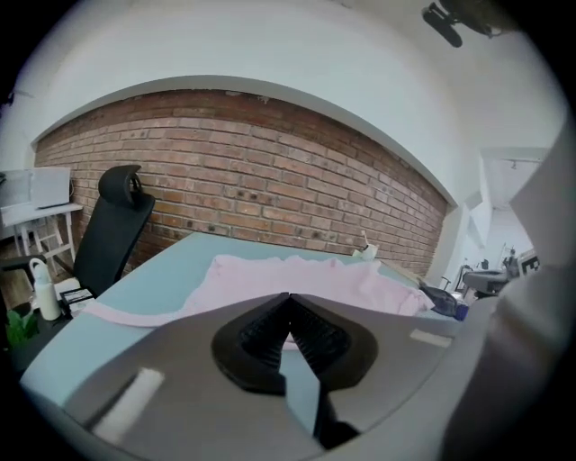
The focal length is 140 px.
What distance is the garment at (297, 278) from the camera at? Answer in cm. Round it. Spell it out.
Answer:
Thirty-six centimetres.
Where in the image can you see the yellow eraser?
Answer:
Yellow eraser not visible.
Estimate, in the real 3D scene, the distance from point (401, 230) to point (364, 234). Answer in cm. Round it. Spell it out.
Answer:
Forty-one centimetres.
